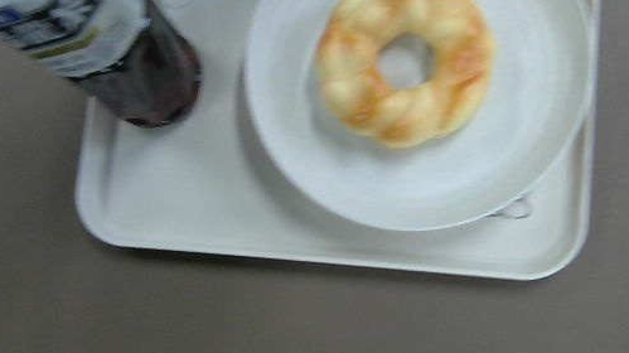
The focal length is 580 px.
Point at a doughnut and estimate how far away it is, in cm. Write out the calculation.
Pixel: (427, 8)
Edges: (327, 24), (485, 94)
Span in the image = sqrt((485 - 327)**2 + (94 - 24)**2) = 173 px
True span ~ 10.0 cm
Depth = focal length * true span / span in the image = 580 * 10.0 / 173 = 33.5 cm
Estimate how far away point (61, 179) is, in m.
0.374
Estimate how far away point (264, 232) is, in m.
0.356
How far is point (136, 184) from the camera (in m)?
0.366
